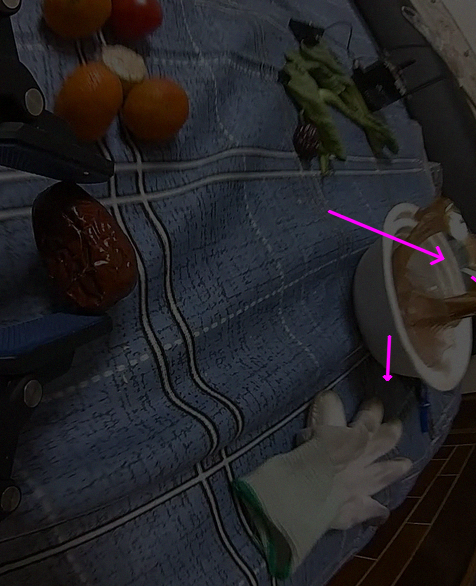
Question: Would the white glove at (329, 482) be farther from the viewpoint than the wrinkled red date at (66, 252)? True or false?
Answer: true

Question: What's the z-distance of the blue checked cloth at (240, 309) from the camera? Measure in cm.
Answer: 18.5 centimeters

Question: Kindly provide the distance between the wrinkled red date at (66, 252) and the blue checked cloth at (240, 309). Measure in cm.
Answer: 10.0 centimeters

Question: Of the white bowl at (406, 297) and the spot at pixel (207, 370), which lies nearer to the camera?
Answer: the spot at pixel (207, 370)

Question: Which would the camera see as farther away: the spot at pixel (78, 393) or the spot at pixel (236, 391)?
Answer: the spot at pixel (236, 391)

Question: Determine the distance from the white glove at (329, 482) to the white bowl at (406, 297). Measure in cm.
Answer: 14.1 centimeters

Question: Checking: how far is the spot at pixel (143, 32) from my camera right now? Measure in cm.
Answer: 15.7 centimeters

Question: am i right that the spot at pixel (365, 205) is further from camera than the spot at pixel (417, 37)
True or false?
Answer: false

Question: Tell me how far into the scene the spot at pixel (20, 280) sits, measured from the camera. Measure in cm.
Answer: 11.7 centimeters

